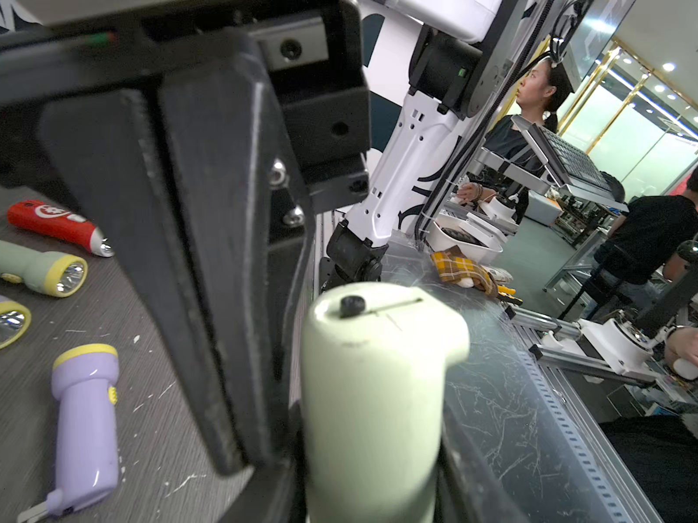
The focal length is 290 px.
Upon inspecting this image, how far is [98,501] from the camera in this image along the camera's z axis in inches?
10.14

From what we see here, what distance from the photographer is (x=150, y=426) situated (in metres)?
0.31

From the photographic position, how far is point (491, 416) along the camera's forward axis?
1.565ft

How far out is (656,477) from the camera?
0.58 m

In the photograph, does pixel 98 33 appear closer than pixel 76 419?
Yes

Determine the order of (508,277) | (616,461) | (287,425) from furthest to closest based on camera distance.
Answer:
(508,277), (616,461), (287,425)

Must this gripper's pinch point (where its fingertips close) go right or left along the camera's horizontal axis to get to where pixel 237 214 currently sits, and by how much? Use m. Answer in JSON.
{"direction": "left", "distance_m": 0.028}

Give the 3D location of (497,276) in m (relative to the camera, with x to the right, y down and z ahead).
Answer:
(0.415, 0.037, 0.790)

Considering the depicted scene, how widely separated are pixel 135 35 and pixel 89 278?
443mm

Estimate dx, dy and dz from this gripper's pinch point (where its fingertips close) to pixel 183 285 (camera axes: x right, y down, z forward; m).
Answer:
(-0.038, -0.043, -0.037)

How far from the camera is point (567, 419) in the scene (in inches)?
21.21

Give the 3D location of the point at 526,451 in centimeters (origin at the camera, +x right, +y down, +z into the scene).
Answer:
(28.0, 27.9, 45.3)

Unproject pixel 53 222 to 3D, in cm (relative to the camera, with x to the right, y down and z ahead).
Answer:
(-37.9, -4.7, 39.8)

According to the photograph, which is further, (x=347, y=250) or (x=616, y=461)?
(x=616, y=461)

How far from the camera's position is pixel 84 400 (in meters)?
0.27

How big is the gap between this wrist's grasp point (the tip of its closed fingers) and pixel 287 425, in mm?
29

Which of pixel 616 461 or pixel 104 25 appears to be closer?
pixel 104 25

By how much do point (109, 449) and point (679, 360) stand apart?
1.01 m

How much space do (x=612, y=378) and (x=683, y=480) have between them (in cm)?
19.6

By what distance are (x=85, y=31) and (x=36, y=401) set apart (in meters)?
0.36

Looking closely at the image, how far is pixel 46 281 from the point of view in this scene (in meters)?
0.34

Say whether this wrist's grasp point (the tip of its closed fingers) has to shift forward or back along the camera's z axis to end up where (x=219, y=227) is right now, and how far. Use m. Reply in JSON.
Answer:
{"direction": "back", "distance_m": 0.037}

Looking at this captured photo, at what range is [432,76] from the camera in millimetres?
324

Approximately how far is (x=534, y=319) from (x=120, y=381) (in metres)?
0.82

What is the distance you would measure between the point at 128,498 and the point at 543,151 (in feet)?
2.38

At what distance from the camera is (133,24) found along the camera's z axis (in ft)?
0.21

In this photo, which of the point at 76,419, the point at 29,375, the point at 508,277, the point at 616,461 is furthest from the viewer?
the point at 508,277
